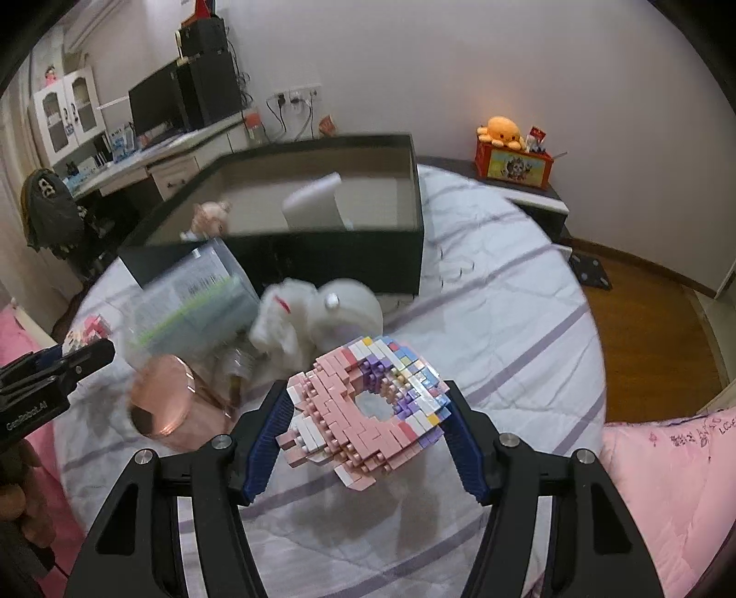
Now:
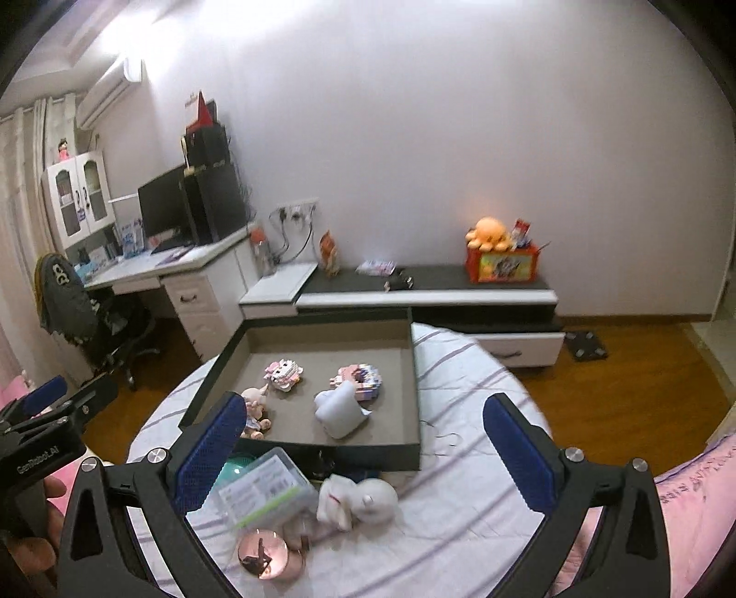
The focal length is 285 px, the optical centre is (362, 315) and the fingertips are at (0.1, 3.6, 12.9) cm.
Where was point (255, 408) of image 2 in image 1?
[211, 223]
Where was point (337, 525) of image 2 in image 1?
[282, 352]
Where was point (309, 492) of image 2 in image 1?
[246, 297]
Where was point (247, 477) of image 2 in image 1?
[167, 280]
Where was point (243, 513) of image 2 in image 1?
[149, 325]
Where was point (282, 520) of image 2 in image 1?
[203, 344]
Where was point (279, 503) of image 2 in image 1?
[197, 307]
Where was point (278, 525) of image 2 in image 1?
[198, 354]
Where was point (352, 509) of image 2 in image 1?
[308, 327]
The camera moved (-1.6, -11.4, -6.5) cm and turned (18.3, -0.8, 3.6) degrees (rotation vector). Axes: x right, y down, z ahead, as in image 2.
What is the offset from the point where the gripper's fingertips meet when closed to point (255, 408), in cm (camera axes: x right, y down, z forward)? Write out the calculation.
Match in image 1: (211, 223)
Lens distortion: too large to triangulate
Estimated depth ≈ 32.0 cm
Right of the camera ≈ -13.2 cm
Down from the camera ≈ 11.5 cm
From the fingertips = (right, down, depth) − fingertips = (-13.2, 11.5, 32.0) − (0.1, 3.6, 12.9) = (-13.3, 7.9, 19.1) cm
Would the fingertips close on that exact spot? no
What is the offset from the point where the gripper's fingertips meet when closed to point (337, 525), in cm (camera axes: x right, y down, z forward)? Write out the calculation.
Match in image 1: (282, 352)
Lens distortion: too large to triangulate
Estimated depth ≈ 19.4 cm
Right of the camera ≈ -2.1 cm
Down from the camera ≈ 18.0 cm
From the fingertips = (right, down, depth) − fingertips = (-2.1, 18.0, 19.4) − (0.1, 3.6, 12.9) = (-2.2, 14.4, 6.5) cm
Would the fingertips close on that exact spot? no
